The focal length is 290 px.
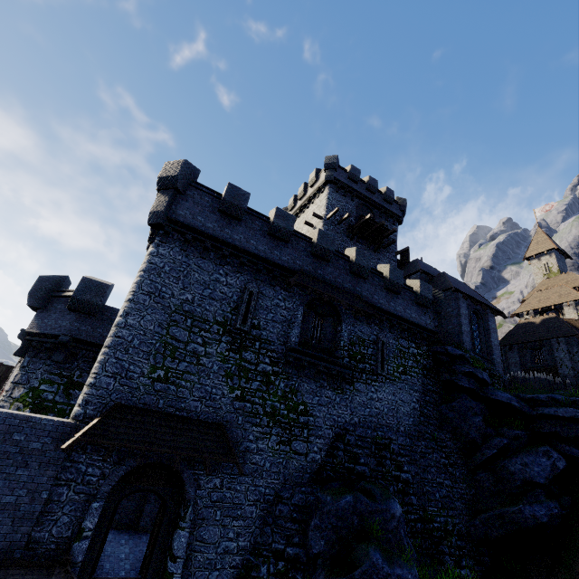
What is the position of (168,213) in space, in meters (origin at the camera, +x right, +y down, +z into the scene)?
(-5.97, -3.78, 14.31)

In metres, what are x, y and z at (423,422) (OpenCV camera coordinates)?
(8.41, 8.35, 18.12)

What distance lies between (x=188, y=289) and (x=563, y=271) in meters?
49.3

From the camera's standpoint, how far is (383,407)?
17188 millimetres

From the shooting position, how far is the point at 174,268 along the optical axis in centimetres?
1396

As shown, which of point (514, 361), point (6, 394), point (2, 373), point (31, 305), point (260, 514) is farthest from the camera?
point (514, 361)

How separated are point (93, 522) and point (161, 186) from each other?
14.0 metres

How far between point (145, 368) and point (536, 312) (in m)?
41.8

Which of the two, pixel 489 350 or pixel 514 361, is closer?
pixel 489 350

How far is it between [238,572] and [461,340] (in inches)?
804

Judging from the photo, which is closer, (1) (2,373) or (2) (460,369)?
(2) (460,369)

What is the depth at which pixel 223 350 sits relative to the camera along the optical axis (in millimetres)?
13820

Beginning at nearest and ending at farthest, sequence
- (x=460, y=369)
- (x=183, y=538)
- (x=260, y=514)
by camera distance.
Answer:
(x=183, y=538)
(x=260, y=514)
(x=460, y=369)

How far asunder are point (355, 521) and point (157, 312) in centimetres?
1203

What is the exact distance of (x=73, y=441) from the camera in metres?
9.59

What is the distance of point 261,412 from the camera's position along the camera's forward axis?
45.0 ft

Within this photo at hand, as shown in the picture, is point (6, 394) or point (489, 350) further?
point (489, 350)

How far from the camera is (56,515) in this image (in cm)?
950

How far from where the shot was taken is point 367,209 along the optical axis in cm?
3212

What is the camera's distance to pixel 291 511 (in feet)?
40.9

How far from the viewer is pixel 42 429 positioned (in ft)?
32.5

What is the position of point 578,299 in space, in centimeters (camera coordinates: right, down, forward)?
(3083, 111, 3088)

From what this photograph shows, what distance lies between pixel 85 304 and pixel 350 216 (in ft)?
79.2
